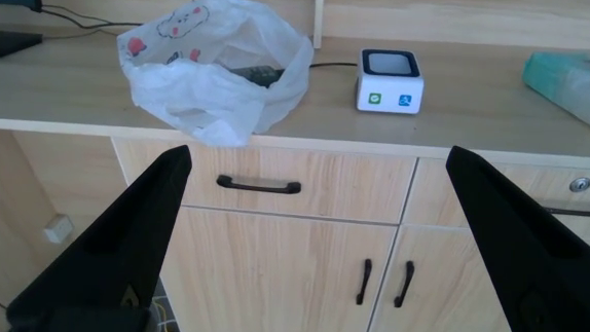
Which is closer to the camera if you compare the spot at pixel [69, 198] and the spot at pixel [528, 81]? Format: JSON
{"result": "spot at pixel [528, 81]"}
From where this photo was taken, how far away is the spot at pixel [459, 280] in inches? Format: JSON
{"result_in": 23}
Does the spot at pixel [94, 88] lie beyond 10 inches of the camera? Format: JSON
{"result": true}
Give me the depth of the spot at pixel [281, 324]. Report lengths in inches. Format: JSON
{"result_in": 29}
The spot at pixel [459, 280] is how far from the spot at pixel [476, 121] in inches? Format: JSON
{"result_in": 11}
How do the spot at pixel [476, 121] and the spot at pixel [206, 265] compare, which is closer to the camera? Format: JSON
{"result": "spot at pixel [476, 121]"}
